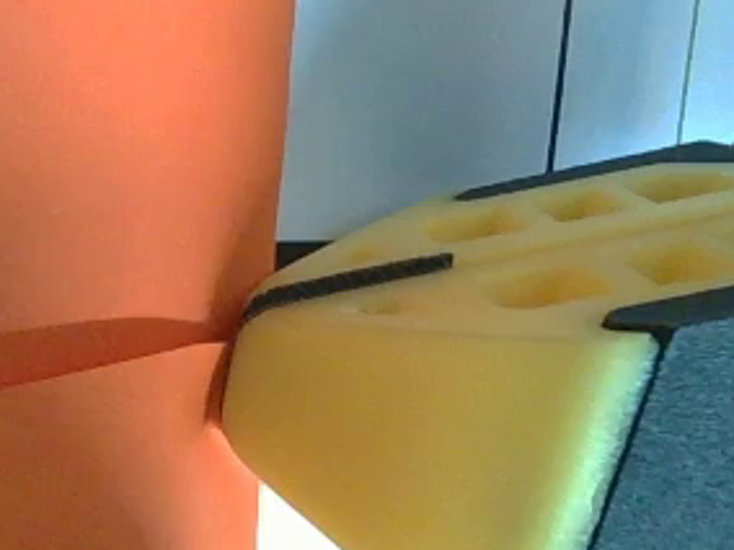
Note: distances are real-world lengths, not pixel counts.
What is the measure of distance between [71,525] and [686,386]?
53 millimetres

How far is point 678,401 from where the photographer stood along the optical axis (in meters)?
0.086

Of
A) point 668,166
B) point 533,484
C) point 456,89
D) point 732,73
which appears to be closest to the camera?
point 533,484

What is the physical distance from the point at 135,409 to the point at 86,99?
0.095ft

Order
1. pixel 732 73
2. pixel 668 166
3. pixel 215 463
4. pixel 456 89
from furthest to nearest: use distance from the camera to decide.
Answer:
pixel 732 73 → pixel 456 89 → pixel 668 166 → pixel 215 463

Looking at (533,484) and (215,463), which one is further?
(215,463)

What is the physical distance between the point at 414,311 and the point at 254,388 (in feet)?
0.060

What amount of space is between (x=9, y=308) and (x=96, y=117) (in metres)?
0.018

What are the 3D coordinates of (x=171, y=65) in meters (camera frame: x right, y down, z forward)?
(-0.018, -0.019, 0.094)

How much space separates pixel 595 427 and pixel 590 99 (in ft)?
0.454

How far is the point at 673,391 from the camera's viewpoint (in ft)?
0.282

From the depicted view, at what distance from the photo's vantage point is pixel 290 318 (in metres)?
0.100

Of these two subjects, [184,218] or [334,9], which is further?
[334,9]

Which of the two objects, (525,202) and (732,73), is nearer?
(525,202)

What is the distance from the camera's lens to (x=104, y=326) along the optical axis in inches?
3.53

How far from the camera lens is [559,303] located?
10.2cm

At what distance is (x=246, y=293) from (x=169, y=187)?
0.018 metres

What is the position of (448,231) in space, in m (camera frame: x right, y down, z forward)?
(0.009, -0.005, 0.121)

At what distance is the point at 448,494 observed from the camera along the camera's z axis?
0.092 meters

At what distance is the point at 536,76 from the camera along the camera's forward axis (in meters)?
0.185

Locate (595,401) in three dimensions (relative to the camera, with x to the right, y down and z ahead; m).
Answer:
(0.018, 0.010, 0.085)

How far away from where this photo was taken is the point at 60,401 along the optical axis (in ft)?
0.278

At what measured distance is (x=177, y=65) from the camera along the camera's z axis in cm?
9.4
